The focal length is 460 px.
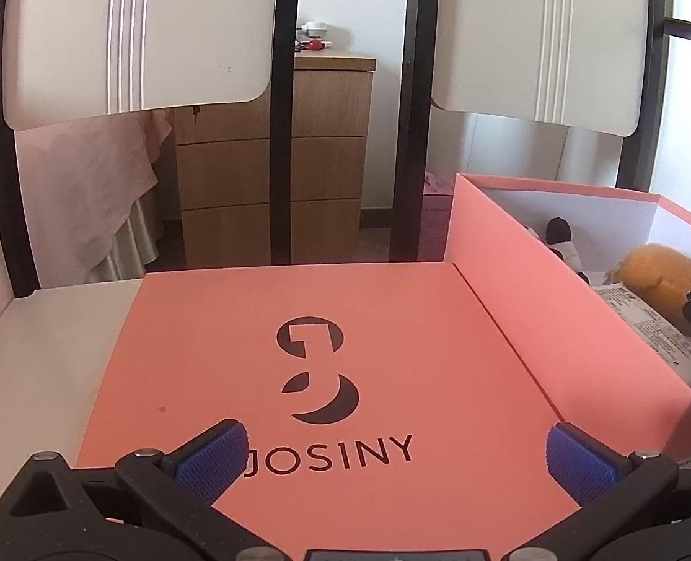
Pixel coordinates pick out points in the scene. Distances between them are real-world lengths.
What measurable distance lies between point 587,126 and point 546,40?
0.116 metres

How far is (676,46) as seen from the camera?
1.391 ft

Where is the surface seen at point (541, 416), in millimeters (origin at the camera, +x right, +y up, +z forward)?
(125, -87, 270)

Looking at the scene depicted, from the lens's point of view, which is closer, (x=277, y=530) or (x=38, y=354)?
(x=277, y=530)

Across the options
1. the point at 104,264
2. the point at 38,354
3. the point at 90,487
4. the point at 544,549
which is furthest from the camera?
the point at 104,264

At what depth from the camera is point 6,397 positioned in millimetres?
300

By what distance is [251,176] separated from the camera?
91.7 centimetres

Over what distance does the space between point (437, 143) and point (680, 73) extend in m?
0.863

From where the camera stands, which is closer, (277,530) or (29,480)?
(29,480)

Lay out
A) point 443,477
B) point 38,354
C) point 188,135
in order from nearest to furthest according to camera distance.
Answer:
1. point 443,477
2. point 38,354
3. point 188,135

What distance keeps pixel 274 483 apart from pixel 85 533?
0.176 meters

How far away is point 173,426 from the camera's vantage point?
0.253 metres

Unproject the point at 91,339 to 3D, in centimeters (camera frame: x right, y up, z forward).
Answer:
(-23.1, -4.9, 37.2)

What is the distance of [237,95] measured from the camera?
1.357 ft

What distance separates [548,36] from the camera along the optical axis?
1.373 feet

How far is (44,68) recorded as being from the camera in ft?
1.167

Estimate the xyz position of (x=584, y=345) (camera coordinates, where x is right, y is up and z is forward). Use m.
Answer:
(0.143, -0.038, 0.250)

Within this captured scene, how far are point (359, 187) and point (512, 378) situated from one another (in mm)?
748

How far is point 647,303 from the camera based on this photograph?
36.2 cm

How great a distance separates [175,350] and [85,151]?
0.504 meters

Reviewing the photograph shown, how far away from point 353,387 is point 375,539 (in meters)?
0.109

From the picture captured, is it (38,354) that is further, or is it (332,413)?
(38,354)

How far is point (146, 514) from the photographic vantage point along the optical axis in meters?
0.075
